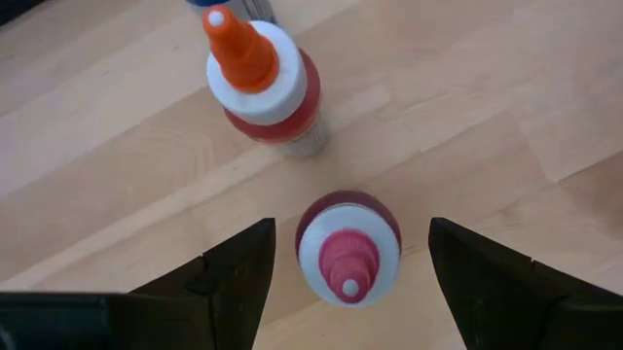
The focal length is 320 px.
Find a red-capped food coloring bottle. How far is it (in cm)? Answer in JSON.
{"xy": [347, 243], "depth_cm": 8.0}
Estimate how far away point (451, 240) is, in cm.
8.7
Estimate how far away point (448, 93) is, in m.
0.181
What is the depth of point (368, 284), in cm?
7.7
